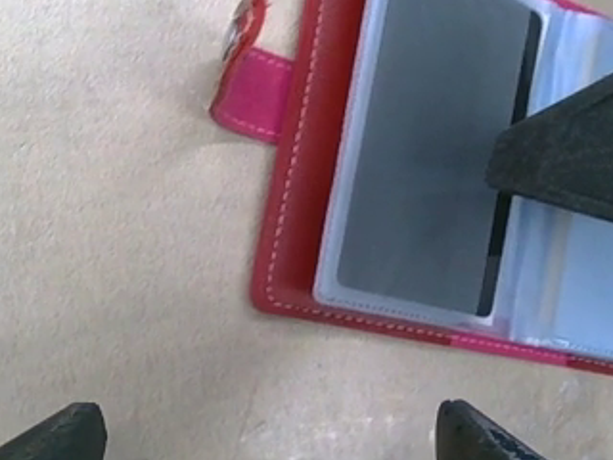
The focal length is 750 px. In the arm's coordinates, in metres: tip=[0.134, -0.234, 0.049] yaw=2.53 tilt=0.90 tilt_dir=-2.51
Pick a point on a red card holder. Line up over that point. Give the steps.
Red card holder: at (284, 104)
Where the gripper would land: (216, 396)
Gap right in the picture ~ 0.015 m
Gap up in the picture ~ 0.071 m
Picture right, in the arm's axes = (cos(yaw), sin(yaw)) = (cos(2.53), sin(2.53)) = (-0.819, 0.574)
Picture up, in the arm's axes = (-sin(yaw), cos(yaw)) = (-0.574, -0.819)
Move = gap right * picture right + gap up * picture up = 0.015 * (-0.819, 0.574) + 0.071 * (-0.574, -0.819) = (-0.053, -0.050) m
Goal = tip + move = (0.134, -0.234) + (-0.053, -0.050) = (0.081, -0.284) m
Length of the move = sqrt((-0.053)**2 + (-0.050)**2) = 0.073 m
Already lined up (within 0.02 m)? 0.073 >= 0.02, so no
